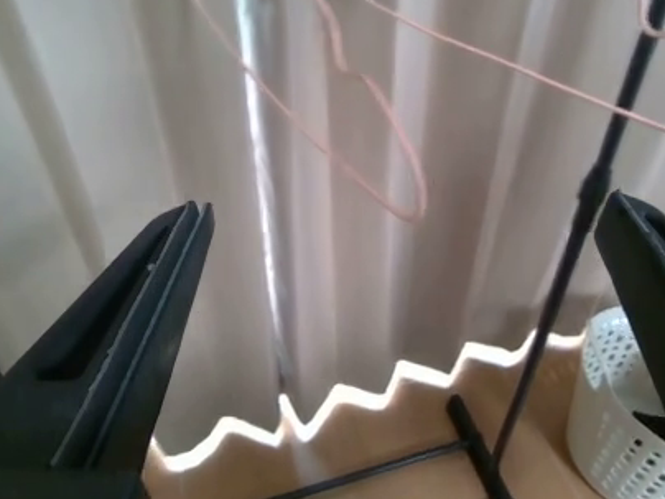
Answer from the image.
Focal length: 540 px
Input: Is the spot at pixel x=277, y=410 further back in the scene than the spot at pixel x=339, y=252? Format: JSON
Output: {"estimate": true}
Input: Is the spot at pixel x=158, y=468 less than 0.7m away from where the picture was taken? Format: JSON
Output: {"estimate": false}
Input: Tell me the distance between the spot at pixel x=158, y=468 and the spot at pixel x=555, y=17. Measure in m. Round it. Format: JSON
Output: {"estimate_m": 1.21}
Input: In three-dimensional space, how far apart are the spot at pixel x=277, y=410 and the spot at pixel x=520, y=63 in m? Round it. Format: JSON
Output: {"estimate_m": 0.90}
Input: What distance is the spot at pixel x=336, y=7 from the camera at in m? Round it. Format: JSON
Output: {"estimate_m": 0.71}
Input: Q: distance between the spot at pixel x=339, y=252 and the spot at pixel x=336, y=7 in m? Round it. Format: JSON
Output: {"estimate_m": 0.46}
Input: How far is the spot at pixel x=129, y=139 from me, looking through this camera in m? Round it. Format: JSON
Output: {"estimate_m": 0.75}
